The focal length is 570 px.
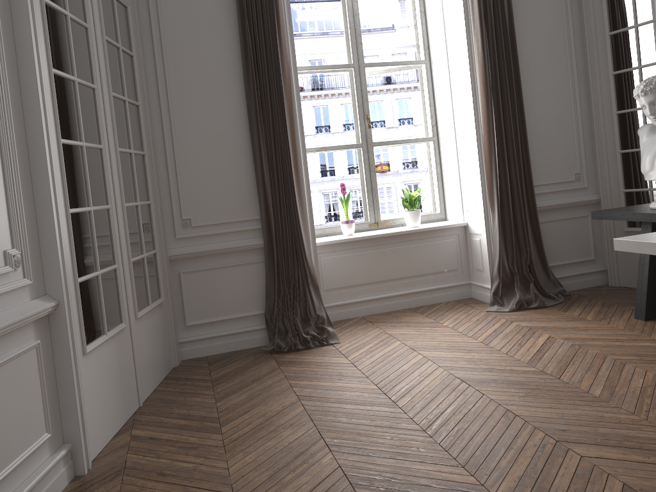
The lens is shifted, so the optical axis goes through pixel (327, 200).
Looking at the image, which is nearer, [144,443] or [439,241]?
[144,443]

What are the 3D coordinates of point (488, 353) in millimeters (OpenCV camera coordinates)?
(1011, 965, 3566)

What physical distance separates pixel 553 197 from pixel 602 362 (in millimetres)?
2059

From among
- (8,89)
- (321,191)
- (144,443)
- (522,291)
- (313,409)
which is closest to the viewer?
(8,89)

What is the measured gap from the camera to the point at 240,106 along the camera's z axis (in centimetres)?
428

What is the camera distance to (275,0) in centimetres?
424

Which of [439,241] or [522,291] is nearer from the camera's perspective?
[522,291]

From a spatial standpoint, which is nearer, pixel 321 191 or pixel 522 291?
pixel 522 291

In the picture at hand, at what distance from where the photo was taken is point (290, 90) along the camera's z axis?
13.9 ft

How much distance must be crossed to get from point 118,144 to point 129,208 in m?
0.40

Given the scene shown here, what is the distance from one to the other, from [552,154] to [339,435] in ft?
11.1

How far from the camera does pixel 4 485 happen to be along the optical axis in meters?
2.07

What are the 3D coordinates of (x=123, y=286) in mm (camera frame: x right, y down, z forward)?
(-1168, 494, 3231)

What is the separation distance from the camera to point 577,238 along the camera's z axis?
503 cm

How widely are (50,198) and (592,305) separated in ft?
12.8

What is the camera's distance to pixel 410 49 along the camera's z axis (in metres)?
8.23

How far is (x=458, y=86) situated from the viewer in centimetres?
497

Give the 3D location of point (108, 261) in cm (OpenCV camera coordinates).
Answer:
(-119, 33, 307)

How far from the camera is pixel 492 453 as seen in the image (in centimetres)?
232

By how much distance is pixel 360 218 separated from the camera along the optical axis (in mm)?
8224

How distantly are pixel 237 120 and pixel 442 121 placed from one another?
6.70ft

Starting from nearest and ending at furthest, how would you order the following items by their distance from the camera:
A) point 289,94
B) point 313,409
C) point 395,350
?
point 313,409 → point 395,350 → point 289,94

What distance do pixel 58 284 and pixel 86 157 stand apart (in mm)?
749
